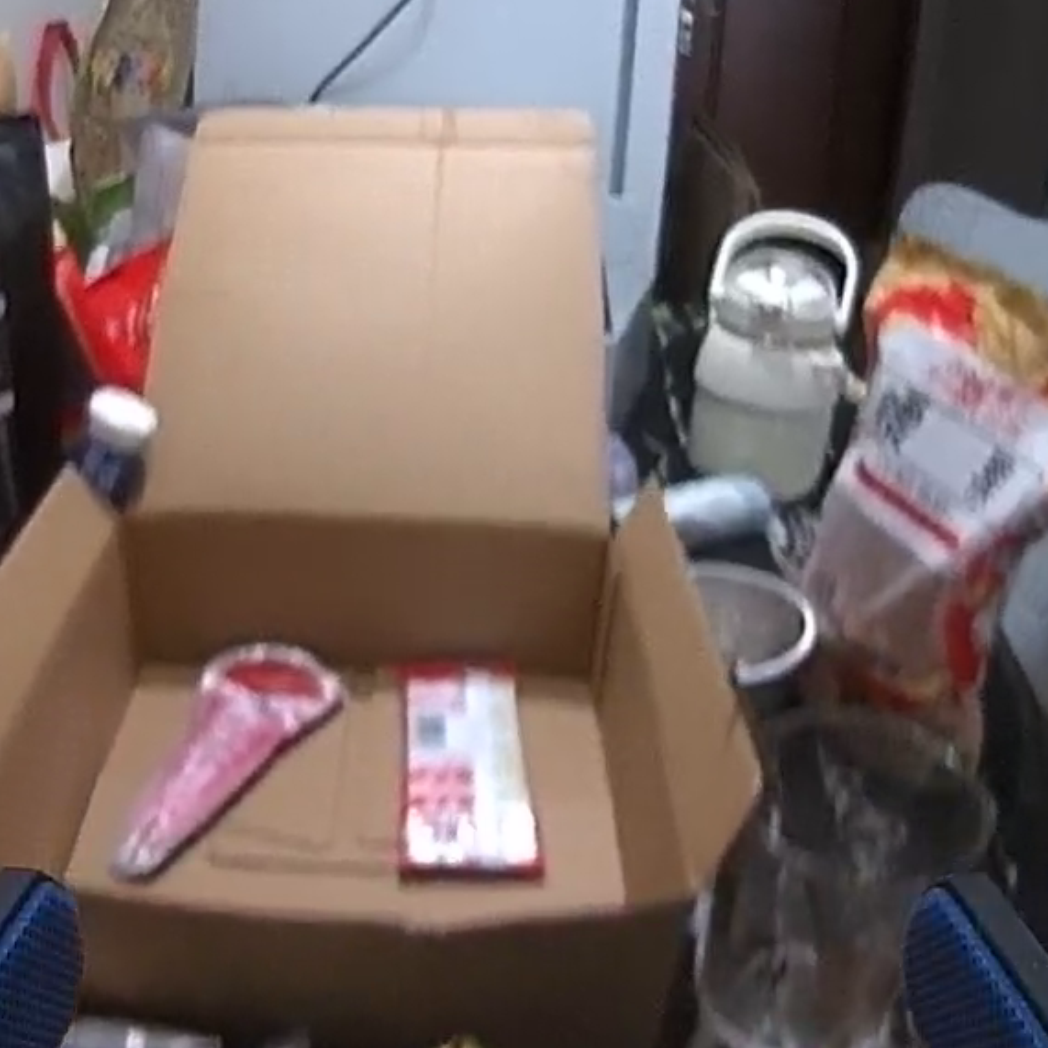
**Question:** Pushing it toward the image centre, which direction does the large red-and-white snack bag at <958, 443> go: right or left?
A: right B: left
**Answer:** B

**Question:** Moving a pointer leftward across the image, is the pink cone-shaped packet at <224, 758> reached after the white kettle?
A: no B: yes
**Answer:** B

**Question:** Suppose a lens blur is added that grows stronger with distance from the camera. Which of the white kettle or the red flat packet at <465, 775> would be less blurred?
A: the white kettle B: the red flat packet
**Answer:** B

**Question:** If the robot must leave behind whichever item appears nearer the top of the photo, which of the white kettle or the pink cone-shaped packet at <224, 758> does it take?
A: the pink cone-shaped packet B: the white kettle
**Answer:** A

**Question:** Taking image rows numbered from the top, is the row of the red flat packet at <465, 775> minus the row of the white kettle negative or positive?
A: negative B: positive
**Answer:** B

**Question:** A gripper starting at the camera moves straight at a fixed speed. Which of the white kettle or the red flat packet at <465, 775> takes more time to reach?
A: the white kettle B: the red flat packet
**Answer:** A

